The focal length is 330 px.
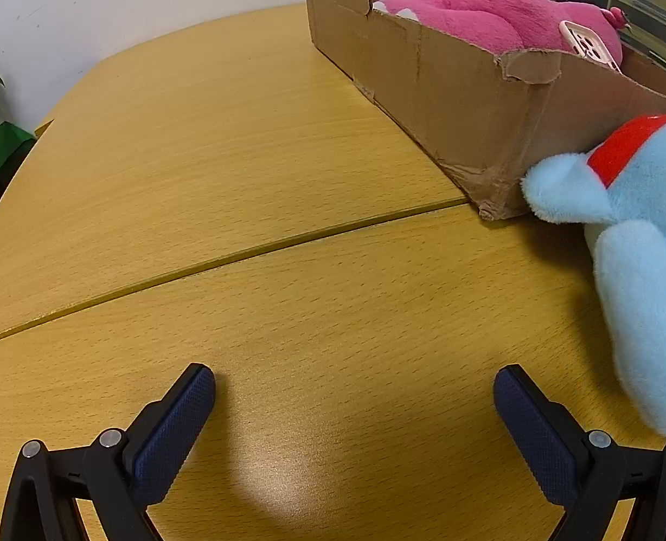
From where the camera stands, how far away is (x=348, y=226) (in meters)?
0.16

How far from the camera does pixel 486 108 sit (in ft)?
0.37

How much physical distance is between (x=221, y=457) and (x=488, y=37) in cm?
35.0

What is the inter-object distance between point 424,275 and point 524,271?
49 millimetres

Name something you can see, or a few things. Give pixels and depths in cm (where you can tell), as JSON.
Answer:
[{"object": "pink plush", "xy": [490, 15], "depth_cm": 21.5}, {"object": "round wooden table", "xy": [263, 199], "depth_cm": 16.8}, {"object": "torn cardboard box", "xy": [468, 112], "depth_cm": 12.6}, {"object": "pale phone case", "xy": [590, 44]}]

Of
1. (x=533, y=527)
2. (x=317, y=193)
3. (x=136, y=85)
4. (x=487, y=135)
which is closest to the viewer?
(x=533, y=527)

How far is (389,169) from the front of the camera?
0.583 feet

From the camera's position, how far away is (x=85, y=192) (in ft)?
0.62

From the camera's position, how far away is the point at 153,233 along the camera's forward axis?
16.0 cm

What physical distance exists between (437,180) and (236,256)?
0.11m

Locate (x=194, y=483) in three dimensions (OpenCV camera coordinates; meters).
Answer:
(-0.050, 0.075, 0.094)

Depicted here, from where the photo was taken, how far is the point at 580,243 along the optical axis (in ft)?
0.48

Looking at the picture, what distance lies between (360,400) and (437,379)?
0.03 meters

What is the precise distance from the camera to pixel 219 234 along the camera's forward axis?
0.16m

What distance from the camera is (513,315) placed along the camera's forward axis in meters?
0.13

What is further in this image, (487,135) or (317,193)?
(317,193)

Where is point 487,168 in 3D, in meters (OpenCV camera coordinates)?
(0.068, -0.045, 0.132)

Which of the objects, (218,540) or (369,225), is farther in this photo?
(369,225)
